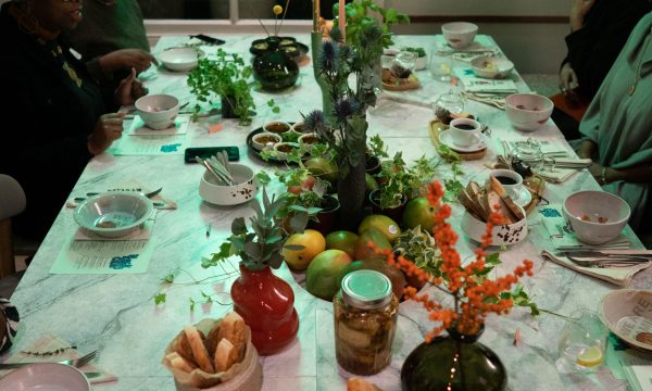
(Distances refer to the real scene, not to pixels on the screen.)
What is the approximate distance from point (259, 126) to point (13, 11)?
0.89 meters

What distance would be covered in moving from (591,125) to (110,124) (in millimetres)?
1804

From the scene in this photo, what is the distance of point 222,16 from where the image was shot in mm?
4094

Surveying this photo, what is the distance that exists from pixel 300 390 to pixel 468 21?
330 cm

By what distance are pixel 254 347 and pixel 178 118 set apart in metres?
1.27

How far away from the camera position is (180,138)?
2.21 meters

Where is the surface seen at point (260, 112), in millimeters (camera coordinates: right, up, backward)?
(-242, 306, -2412)

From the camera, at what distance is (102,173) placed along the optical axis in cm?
200

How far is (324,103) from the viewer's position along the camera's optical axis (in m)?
2.14

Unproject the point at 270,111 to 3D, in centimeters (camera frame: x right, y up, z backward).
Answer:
(-21, 31, -242)

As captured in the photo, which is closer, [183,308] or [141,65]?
[183,308]

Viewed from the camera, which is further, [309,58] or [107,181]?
[309,58]

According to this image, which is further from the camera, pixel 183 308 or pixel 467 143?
pixel 467 143

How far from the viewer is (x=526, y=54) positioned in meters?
4.16

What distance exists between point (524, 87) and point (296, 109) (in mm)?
904

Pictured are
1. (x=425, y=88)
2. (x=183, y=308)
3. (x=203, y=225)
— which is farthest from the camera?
(x=425, y=88)

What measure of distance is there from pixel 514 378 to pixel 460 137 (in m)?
1.00

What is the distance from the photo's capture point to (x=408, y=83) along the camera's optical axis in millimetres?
2566

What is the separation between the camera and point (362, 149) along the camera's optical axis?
153 centimetres

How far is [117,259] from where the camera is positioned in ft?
5.26

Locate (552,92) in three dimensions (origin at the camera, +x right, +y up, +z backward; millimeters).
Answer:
(1383, 627, -4000)

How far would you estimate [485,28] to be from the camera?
13.4 ft

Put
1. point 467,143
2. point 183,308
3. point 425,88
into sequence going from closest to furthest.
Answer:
point 183,308 < point 467,143 < point 425,88
